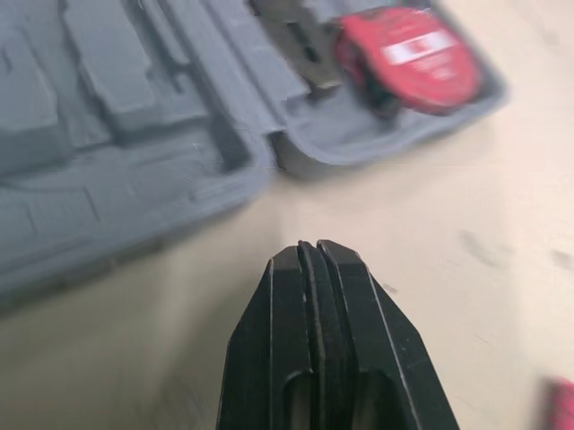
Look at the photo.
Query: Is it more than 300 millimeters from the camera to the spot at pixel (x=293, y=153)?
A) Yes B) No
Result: B)
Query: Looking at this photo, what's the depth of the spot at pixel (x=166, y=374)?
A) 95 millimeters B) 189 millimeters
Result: A)
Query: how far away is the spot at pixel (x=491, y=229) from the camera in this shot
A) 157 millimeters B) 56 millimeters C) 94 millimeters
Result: A)
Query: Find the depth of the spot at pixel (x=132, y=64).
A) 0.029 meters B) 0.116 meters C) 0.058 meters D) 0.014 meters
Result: B)
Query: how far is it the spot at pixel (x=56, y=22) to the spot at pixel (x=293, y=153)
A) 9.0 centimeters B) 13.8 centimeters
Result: A)
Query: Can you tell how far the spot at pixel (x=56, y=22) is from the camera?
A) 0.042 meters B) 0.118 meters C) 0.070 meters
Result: B)
